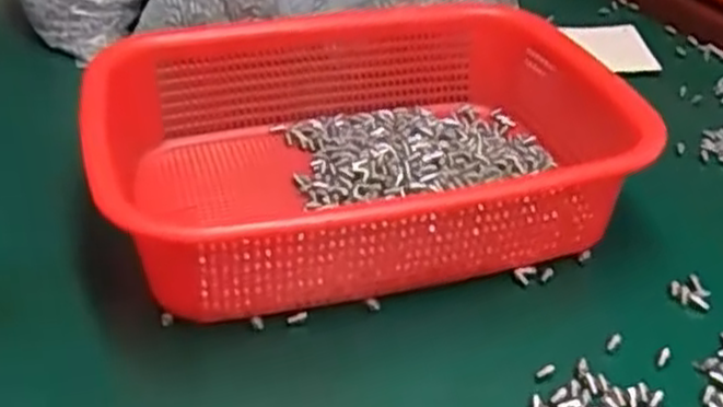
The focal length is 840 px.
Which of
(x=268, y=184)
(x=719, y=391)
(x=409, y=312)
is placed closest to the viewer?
(x=719, y=391)

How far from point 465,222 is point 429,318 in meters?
0.05

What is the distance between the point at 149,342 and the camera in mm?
411

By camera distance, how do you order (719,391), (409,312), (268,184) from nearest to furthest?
1. (719,391)
2. (409,312)
3. (268,184)

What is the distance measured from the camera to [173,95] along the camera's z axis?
1.723ft

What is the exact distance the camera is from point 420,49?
0.56 metres

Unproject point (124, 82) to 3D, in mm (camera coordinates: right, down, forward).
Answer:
(-139, -71, 490)

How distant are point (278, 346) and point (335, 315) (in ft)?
0.10

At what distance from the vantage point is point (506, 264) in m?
0.43

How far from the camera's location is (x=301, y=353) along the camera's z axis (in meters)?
0.40

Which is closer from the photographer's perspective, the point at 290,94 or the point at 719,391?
the point at 719,391

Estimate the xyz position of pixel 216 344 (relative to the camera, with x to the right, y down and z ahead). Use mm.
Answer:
(-69, 67, 409)

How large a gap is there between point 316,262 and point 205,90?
0.613 ft

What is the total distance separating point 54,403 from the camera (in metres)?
0.38

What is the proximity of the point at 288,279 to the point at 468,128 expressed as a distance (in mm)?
193

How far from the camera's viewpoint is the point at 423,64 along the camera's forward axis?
561 mm

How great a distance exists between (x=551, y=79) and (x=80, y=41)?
14.33 inches

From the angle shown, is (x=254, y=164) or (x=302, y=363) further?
(x=254, y=164)

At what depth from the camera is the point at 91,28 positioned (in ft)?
2.14

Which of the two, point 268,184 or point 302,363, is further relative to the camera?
point 268,184

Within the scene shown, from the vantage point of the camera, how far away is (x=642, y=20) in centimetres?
71.7

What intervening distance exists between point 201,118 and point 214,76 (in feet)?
0.10

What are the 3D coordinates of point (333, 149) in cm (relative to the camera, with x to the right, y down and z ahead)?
(-1.8, -3.4, 53.0)
